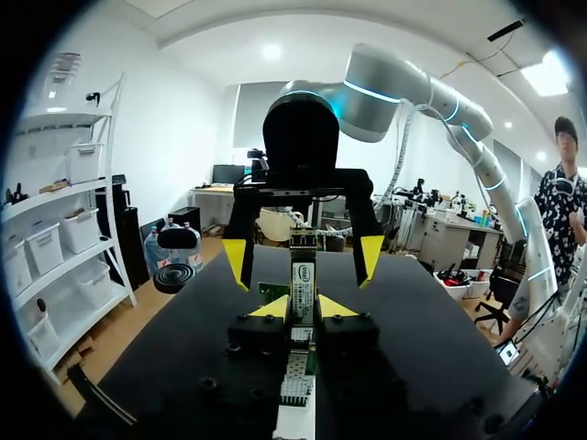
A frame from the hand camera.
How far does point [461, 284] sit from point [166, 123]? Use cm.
Around 376.3 centimetres, point to point.

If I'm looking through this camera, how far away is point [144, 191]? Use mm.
Estimated at 1590 millimetres.

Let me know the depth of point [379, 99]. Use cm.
Somewhere near 22.8 centimetres.

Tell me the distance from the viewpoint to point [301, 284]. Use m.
The depth is 0.100 metres.

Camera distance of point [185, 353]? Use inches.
It's about 8.3 inches away.

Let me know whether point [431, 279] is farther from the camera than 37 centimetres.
yes

